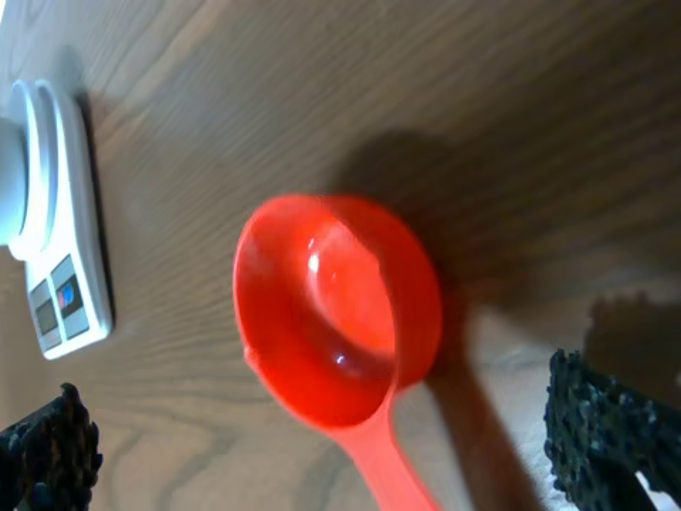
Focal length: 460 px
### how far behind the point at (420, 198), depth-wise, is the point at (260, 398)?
5.7 cm more distance.

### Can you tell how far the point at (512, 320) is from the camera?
It's roughly 11.7 cm from the lens.

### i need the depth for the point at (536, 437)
Roughly 11.5 cm from the viewpoint.

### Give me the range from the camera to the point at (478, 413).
12.5 cm, roughly.

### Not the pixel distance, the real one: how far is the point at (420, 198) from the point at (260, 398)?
That's roughly 11.1 cm.

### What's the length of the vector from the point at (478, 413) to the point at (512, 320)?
2.8 cm or so.

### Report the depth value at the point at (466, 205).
Looks like 12.5 cm.

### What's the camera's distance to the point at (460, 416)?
Around 12.8 cm.

